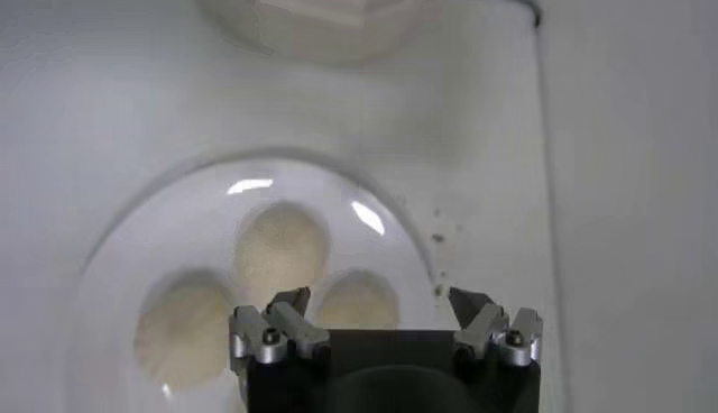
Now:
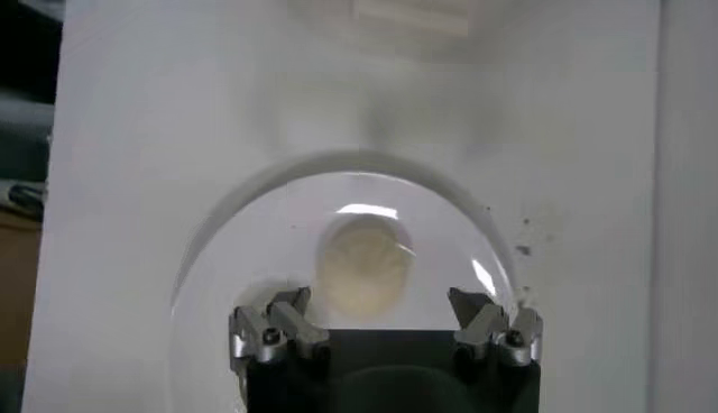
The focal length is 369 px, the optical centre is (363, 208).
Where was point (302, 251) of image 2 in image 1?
[219, 240]
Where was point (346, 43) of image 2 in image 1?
[264, 53]
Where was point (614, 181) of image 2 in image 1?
[513, 175]
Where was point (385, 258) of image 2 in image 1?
[303, 246]
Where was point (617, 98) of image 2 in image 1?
[509, 105]
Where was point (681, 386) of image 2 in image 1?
[592, 361]
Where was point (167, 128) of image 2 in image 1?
[85, 123]
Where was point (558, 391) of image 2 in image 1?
hidden
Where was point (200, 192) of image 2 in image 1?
[115, 183]
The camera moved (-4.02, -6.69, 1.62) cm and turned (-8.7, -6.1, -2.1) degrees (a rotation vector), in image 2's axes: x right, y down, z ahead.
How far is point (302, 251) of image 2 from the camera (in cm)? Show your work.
Match in image 1: (219, 240)
Lens distortion: small
Without the rotation = (219, 240) rotated by (8.7, 6.1, 2.1) degrees = (263, 179)
Parallax in y = 179 - 251 = -72 px
Pixels from centre = 179 - 208 = -29 px
Depth = (focal length * move down - pixels from centre * move ahead) / parallax = (369 * (-6.69) - (-29) * 1.62) / (-72) = (-2468.61 - (-46.98)) / (-72) = -2421.63 / (-72) = 33.6 cm
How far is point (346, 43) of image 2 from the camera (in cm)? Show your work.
Match in image 1: (264, 53)
Lens distortion: small
Without the rotation = (264, 53) rotated by (8.7, 6.1, 2.1) degrees = (306, -17)
Parallax in y = -17 - 43 = -60 px
Pixels from centre = -17 - 208 = -225 px
Depth = (focal length * move down - pixels from centre * move ahead) / parallax = (369 * (-6.69) - (-225) * 1.62) / (-60) = (-2468.61 - (-364.5)) / (-60) = -2104.11 / (-60) = 35.1 cm
